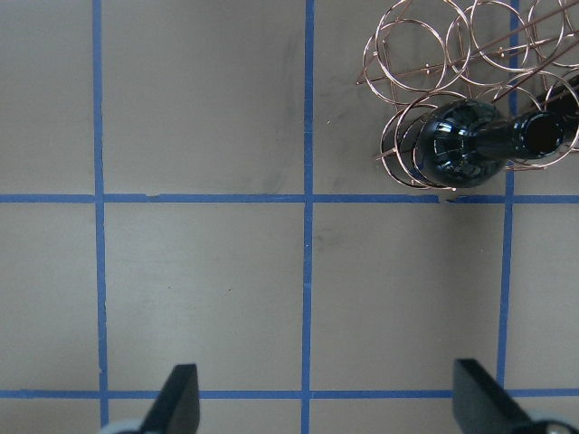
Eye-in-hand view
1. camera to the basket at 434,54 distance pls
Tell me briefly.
18.9 in or so.
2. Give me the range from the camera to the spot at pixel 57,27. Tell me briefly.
Approximately 18.6 in.
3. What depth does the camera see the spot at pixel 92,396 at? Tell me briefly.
About 19.9 in from the camera.
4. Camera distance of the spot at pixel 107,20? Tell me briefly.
Estimated at 18.6 in.
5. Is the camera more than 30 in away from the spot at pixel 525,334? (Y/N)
N
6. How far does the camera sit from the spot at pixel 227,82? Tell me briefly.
About 18.9 in from the camera.
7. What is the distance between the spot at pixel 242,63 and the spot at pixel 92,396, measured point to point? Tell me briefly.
Estimated: 17.2 in.
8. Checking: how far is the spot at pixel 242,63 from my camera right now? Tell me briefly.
The spot at pixel 242,63 sits about 18.8 in away.
